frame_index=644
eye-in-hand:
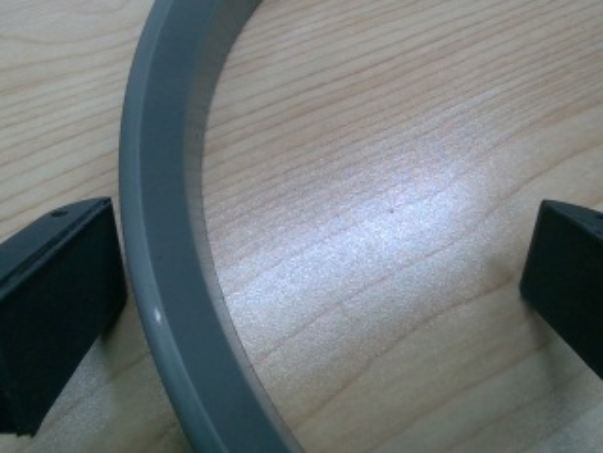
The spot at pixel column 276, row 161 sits 10.9 cm from the camera.
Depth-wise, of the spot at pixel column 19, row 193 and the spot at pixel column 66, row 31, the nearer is the spot at pixel column 19, row 193.
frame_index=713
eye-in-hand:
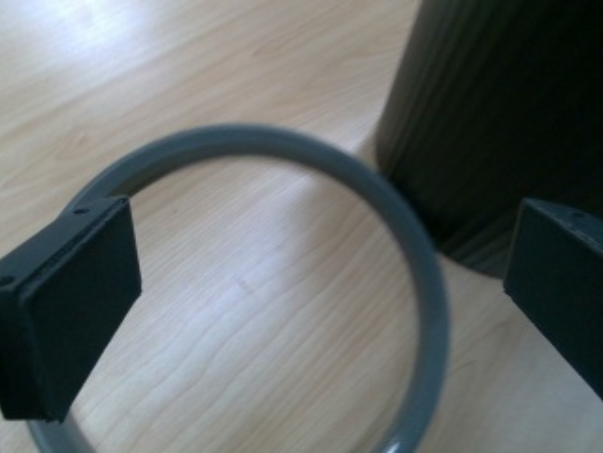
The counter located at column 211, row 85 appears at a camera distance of 33.6 cm.
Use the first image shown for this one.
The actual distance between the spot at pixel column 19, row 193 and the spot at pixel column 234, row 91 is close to 6.2 cm.
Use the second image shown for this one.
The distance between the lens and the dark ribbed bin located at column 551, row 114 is 16.7 cm.
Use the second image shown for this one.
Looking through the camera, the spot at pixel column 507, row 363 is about 26.5 cm away.
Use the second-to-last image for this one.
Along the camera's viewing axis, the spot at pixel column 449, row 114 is 11.6 cm out.
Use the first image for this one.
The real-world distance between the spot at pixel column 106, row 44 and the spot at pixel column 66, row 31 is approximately 1.4 cm.
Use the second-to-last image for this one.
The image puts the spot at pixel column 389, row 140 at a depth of 11.2 cm.
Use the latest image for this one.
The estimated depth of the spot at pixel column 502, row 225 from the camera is 23.3 cm.
